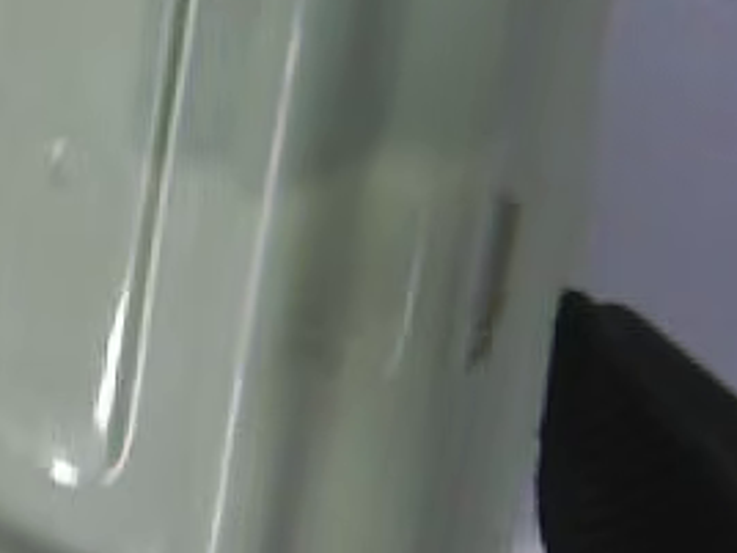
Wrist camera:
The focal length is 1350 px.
The surface at (430, 188) lies at a distance from the surface at (31, 116) of about 5 cm.
The surface at (493, 160) lies at a distance from the surface at (158, 315) of about 4 cm.
The surface at (625, 460) lies at a distance from the surface at (658, 171) of about 9 cm.
The scene depth at the surface at (625, 460) is 10 cm.
